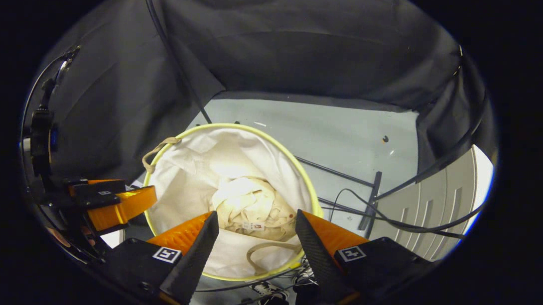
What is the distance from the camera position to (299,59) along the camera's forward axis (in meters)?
0.708

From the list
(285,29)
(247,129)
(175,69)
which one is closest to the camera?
(247,129)

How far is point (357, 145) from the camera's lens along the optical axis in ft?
2.458

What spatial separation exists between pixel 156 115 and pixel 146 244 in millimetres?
936

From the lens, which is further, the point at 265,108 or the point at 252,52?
the point at 265,108

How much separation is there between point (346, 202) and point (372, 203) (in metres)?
0.126

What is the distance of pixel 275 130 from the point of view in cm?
83.6

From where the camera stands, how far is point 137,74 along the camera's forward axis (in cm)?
52.2

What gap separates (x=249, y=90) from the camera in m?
0.968

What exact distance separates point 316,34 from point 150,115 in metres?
1.011

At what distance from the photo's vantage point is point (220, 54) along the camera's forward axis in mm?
706

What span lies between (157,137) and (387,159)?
1.328m

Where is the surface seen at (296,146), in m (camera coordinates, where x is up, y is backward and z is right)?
(0.033, -0.781, 0.122)

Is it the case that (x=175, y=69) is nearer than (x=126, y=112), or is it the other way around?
(x=126, y=112)

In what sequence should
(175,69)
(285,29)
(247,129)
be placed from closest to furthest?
(247,129), (285,29), (175,69)

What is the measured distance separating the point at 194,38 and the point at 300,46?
0.570 m

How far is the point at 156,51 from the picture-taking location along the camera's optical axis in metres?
0.534

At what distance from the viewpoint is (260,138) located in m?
0.308

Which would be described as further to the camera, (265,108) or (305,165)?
(265,108)

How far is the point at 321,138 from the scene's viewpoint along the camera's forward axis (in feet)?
2.593

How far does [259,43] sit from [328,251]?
0.905 metres

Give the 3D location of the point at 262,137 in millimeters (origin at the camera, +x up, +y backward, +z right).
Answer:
(32, -304, -16)

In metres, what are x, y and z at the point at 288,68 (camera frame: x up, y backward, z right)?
(0.526, -0.776, 0.104)
